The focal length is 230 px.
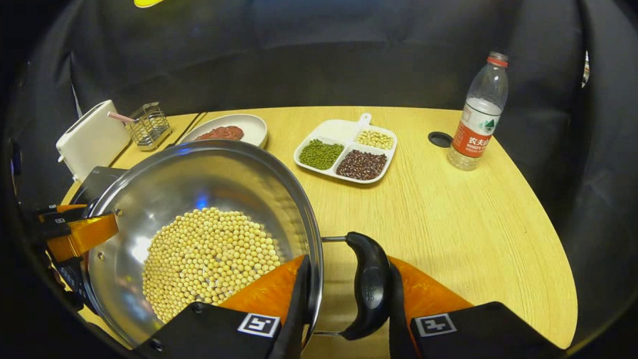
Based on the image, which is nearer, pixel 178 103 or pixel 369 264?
pixel 369 264

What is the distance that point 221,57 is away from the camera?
0.491 metres

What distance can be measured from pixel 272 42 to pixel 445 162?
50.0 cm

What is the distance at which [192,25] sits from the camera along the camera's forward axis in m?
0.409

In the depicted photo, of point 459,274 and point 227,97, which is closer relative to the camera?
point 459,274

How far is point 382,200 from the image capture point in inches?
12.79

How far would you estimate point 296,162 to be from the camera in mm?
408

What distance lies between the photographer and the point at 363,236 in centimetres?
13.0

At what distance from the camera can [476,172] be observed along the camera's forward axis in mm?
339

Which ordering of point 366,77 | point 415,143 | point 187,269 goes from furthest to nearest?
point 366,77 > point 415,143 > point 187,269

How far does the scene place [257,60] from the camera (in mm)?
495

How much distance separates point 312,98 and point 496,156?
0.470m

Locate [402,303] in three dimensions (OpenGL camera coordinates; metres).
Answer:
(0.035, -0.064, -0.083)

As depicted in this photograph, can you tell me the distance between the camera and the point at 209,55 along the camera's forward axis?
48.4 centimetres

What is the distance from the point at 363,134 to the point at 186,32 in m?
0.582

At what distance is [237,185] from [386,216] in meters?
0.199

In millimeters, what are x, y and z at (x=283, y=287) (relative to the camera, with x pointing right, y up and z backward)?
(-20, -63, -104)

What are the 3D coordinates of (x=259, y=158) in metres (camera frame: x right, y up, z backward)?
(-0.053, 0.020, -0.199)

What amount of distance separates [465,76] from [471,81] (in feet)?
0.078

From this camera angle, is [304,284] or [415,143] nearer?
[304,284]

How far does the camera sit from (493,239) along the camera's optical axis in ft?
0.790

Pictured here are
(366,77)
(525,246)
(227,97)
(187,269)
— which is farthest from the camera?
(227,97)

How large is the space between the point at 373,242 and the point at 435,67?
53.7cm
